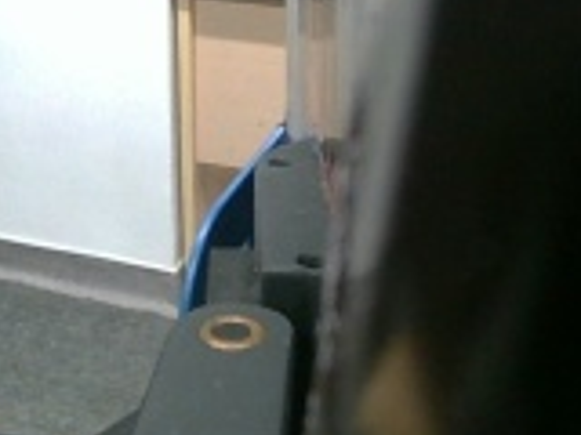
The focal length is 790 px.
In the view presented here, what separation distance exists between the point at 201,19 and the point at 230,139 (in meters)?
0.235

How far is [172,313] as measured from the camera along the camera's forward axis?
1.629 m

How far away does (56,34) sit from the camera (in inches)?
57.39

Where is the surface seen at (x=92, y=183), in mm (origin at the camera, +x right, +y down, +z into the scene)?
(-403, -72, 1592)

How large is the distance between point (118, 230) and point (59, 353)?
0.901 ft

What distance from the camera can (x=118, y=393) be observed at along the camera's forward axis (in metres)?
1.410

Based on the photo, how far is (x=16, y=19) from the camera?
1466 mm

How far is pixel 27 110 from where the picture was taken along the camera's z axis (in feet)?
5.095

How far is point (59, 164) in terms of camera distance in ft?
5.229

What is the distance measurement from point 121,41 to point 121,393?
637 millimetres

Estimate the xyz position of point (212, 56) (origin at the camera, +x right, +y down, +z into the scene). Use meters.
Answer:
(-0.144, -0.298, 1.427)

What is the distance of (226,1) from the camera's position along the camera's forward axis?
1370 millimetres

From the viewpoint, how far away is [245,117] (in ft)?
4.819

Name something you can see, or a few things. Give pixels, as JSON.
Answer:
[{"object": "magazine", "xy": [568, 226]}]
